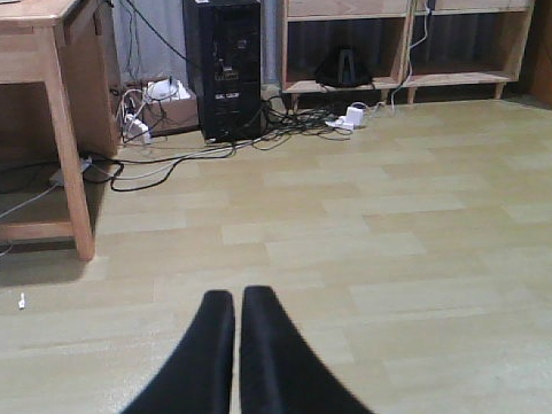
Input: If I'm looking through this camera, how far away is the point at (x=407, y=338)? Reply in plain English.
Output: 4.7 feet or so.
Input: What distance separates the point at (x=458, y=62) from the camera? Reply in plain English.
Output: That's 10.1 feet.
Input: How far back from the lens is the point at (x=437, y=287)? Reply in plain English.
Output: I'd say 5.3 feet.
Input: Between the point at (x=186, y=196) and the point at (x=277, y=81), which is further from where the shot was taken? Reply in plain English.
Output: It's the point at (x=277, y=81).
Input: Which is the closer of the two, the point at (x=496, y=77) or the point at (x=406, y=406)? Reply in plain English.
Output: The point at (x=406, y=406), it seems.
